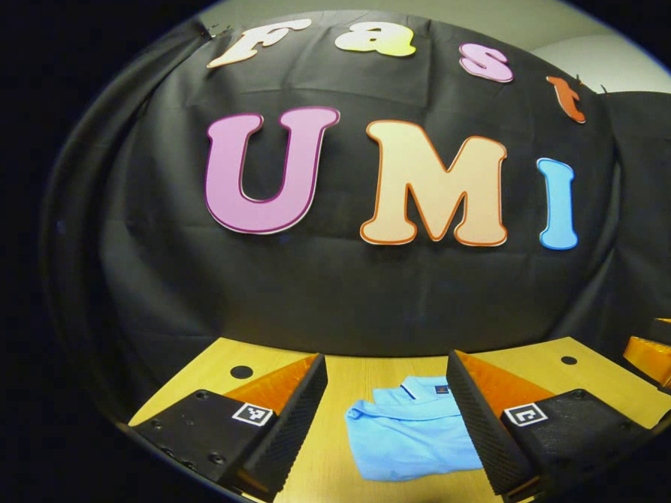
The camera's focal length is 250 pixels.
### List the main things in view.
Gripper fingers, folded blue shirt, wooden table, black cloth backdrop, colorful letters

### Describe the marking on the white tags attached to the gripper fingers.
Each white tag has a black square marker pattern printed on it.

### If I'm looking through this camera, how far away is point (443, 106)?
43.2 cm

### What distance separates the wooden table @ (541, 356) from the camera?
39.7 cm

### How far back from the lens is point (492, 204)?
43.9 cm

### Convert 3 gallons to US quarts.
3 US gallons is equal to 12 US quarts.

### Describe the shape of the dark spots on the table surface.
Round, like flat discs

